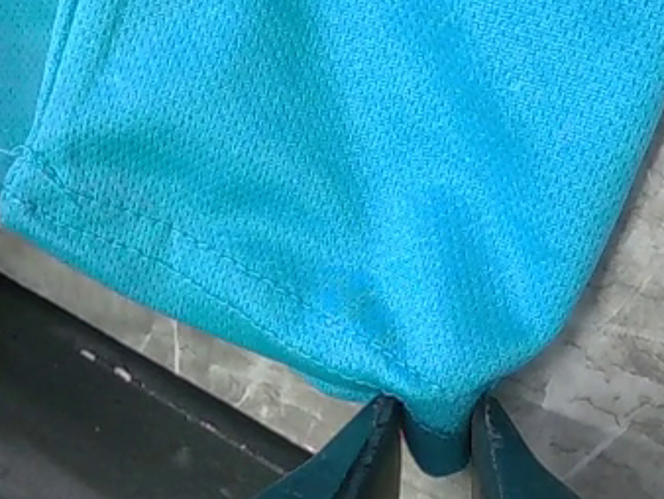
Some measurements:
Of the point at (592, 160) and the point at (332, 496), the one with the larger depth is the point at (592, 160).
The camera is separated from the point at (413, 317) by 135 millimetres.
The point at (179, 132) appears at a camera distance of 147 millimetres.
Relative to the camera, the point at (16, 34) is deeper than the point at (486, 105) by 52 millimetres.
The z-distance from the camera to the point at (547, 103) is 120 millimetres.
The point at (179, 132) and the point at (413, 317) sit about 53 millimetres from each other.
